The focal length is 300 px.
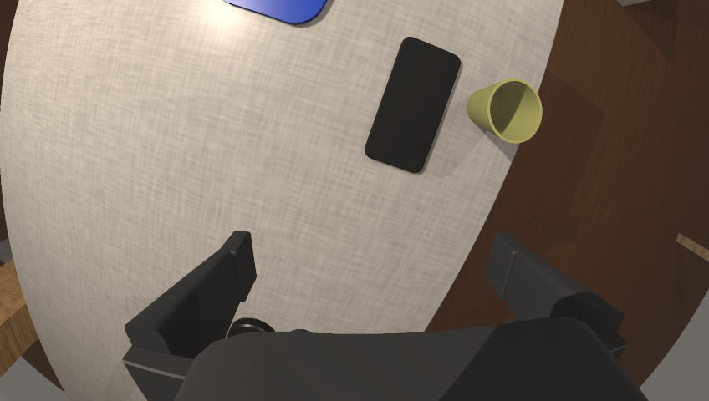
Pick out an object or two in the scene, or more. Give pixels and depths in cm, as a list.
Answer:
- cup (507, 109): 33.7 cm
- phone (412, 104): 35.2 cm

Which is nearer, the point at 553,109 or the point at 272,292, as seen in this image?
the point at 272,292

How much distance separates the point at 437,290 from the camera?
44.4 centimetres

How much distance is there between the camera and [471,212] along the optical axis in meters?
0.404

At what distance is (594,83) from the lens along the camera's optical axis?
46.24 inches

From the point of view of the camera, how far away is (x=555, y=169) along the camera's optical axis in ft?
4.346

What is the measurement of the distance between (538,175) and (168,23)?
5.122 ft

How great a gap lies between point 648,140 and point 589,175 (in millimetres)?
609

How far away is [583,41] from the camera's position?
3.637 feet

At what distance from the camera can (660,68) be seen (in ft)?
3.620

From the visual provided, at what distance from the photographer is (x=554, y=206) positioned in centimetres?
138.9

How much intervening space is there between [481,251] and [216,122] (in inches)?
56.10

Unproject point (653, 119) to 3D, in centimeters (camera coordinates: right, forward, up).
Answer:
(188.6, 121.2, 50.9)

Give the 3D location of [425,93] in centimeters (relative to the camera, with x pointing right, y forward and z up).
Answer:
(8.6, 34.7, 13.0)

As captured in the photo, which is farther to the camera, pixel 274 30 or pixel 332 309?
pixel 332 309

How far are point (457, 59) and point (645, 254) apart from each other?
242.2cm

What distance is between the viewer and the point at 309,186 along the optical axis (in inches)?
15.45
